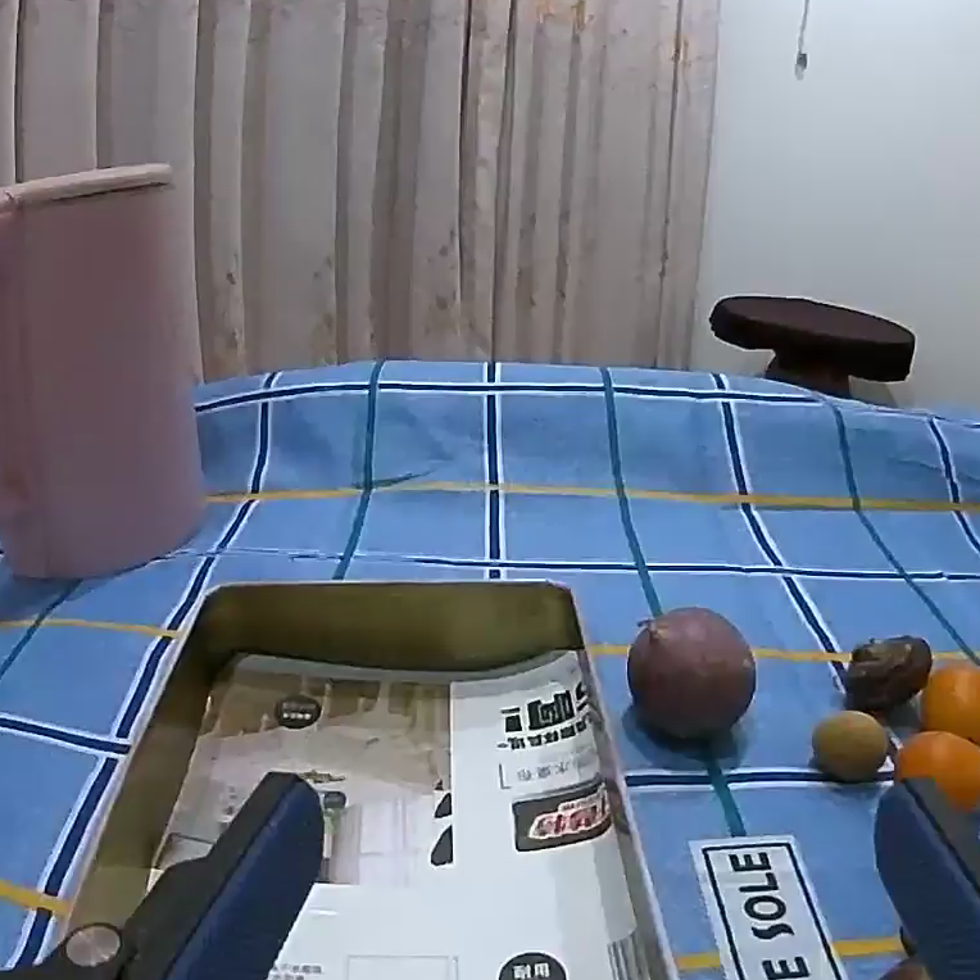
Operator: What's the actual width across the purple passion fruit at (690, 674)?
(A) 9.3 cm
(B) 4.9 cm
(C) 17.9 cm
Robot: B
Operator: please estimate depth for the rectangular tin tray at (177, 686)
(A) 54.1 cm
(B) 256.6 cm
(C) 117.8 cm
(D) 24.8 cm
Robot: D
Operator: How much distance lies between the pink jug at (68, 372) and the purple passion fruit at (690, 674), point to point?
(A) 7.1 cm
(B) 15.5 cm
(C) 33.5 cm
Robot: C
